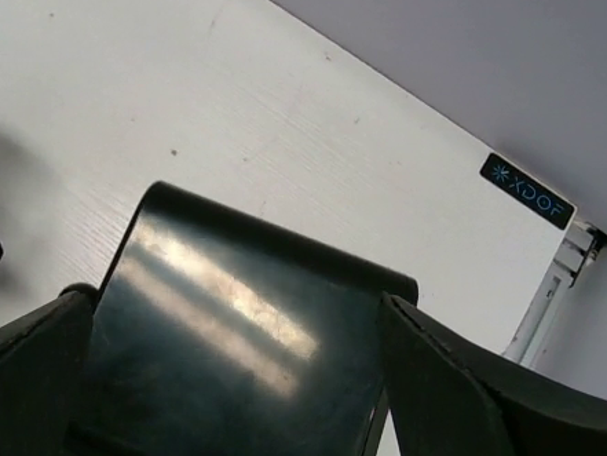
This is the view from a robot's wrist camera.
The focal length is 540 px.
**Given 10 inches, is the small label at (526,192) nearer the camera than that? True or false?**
False.

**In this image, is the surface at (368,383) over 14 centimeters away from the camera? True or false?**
True.

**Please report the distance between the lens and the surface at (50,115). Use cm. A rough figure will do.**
Around 53 centimeters.

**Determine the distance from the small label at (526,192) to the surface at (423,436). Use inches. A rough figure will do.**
Around 22 inches.

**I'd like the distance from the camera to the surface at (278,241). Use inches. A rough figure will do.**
Around 14 inches.

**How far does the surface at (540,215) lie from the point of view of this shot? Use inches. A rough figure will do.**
Around 24 inches.

